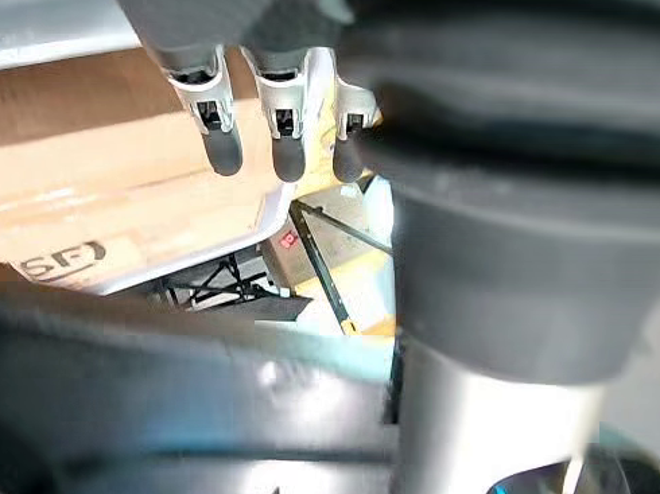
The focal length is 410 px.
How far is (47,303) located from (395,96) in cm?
15.9

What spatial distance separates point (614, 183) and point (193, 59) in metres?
0.094

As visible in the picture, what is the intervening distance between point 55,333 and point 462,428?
0.155 m

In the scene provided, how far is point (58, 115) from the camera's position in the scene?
0.227 metres

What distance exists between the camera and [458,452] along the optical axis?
0.078 m

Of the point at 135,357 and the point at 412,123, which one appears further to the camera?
the point at 135,357

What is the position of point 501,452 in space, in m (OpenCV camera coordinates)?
(0.031, 0.036, 0.073)

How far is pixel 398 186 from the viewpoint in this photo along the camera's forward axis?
0.222ft

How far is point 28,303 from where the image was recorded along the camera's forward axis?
0.514ft

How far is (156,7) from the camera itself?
0.079m

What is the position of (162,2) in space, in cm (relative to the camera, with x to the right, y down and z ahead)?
(-3.2, -4.7, 7.8)

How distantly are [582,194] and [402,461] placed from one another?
0.073 m

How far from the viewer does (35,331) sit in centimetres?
15.8

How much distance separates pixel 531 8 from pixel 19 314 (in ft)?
0.610

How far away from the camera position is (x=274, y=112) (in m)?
0.156

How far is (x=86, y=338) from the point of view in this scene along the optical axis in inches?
6.38

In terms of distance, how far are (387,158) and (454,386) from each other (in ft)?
0.135

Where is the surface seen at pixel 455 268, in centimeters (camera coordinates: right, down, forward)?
(2.0, 0.3, 6.4)

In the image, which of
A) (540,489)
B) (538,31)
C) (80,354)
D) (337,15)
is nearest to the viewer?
(538,31)

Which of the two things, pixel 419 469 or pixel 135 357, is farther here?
pixel 135 357

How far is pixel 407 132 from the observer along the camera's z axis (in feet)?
0.213

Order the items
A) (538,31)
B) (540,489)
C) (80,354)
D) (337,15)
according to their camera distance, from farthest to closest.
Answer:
(80,354)
(540,489)
(337,15)
(538,31)

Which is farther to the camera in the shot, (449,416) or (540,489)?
(540,489)
